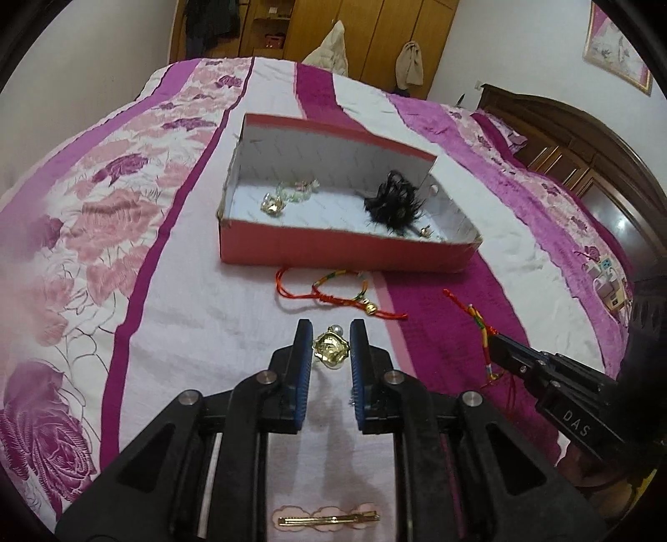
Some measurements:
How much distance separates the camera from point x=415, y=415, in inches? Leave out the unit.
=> 2.4
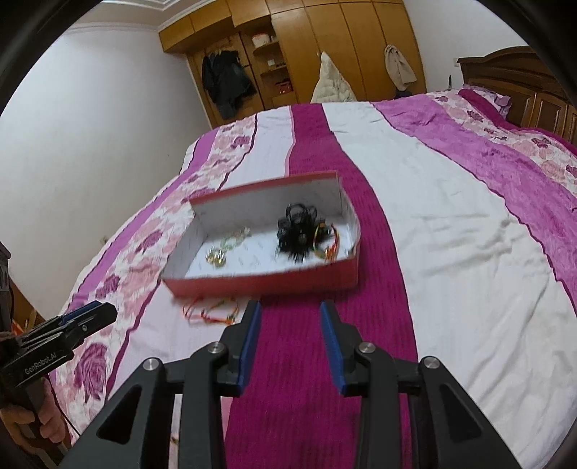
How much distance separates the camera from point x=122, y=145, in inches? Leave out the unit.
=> 56.1
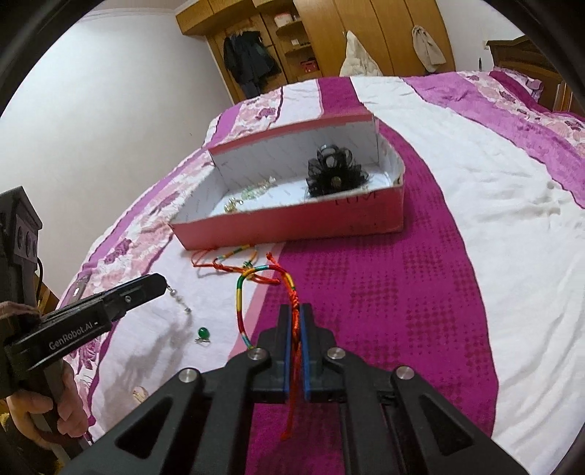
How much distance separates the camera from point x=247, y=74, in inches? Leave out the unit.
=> 87.9
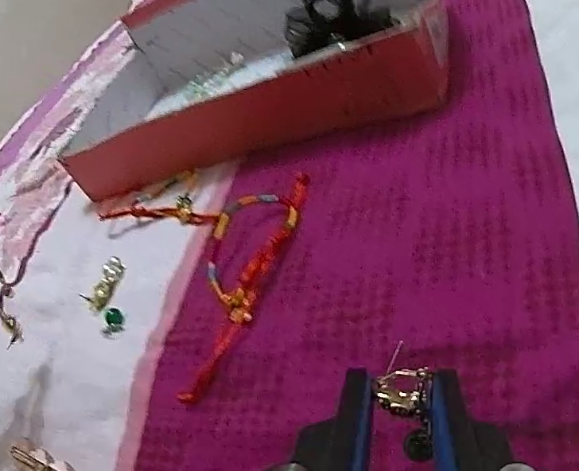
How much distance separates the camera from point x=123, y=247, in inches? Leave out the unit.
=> 11.7
